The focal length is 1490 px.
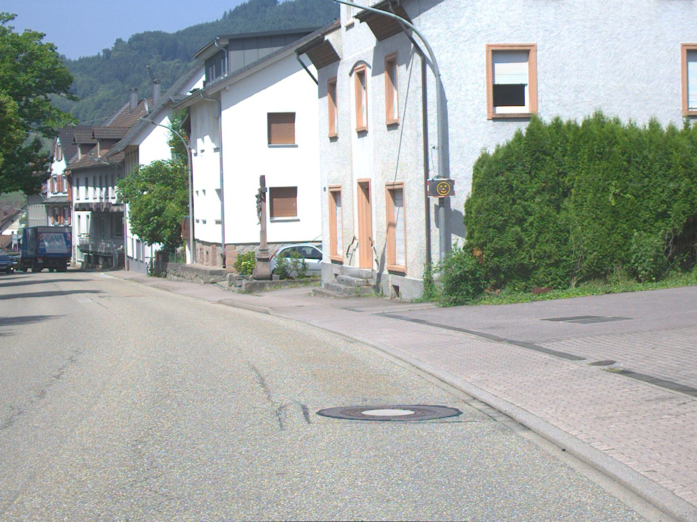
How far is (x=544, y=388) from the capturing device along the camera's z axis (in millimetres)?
14382

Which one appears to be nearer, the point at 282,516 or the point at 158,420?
the point at 282,516

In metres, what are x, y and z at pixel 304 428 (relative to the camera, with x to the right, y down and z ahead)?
(-0.36, 1.35, 12.06)

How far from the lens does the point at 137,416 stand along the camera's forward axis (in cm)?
1299

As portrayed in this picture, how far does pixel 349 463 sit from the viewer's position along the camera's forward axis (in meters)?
10.2

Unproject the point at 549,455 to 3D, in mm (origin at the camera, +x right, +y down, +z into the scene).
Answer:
(1415, 1368, 10542)

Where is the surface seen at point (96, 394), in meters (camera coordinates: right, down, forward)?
(-2.50, 1.32, 14.81)

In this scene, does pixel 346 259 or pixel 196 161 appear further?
pixel 196 161

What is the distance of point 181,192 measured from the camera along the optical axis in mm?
75472

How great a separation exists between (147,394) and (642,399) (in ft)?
15.9

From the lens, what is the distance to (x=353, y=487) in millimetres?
9212

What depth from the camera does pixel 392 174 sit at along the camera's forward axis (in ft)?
128

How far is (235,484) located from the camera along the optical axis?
30.5 feet

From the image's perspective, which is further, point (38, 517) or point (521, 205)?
point (521, 205)

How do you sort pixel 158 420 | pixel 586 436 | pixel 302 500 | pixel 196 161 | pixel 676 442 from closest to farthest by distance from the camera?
pixel 302 500, pixel 676 442, pixel 586 436, pixel 158 420, pixel 196 161

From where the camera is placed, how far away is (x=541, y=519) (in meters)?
8.14

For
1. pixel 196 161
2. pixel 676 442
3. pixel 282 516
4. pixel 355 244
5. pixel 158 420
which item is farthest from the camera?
pixel 196 161

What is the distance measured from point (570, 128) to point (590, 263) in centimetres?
287

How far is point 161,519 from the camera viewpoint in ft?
26.8

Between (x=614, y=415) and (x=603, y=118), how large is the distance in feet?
64.7

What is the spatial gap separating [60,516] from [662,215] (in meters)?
24.4

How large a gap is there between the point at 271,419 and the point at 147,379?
12.5 ft

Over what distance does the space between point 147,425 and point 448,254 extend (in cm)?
2342
